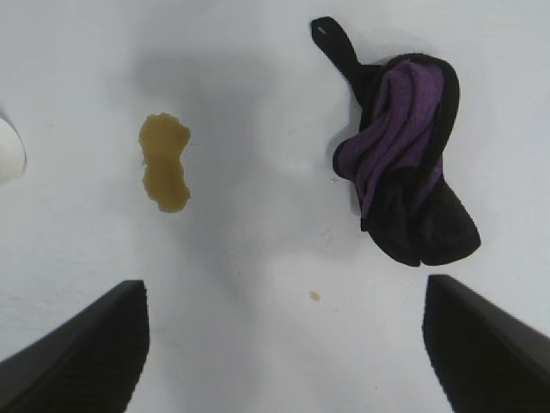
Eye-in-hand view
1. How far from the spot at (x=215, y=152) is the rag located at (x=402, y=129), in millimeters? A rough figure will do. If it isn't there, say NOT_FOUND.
That's roughly 131 mm.
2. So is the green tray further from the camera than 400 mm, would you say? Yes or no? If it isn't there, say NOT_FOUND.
NOT_FOUND
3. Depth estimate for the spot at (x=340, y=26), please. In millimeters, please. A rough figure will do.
Close to 267 mm.
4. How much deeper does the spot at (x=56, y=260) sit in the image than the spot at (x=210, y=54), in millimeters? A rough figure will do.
About 47 mm further away.
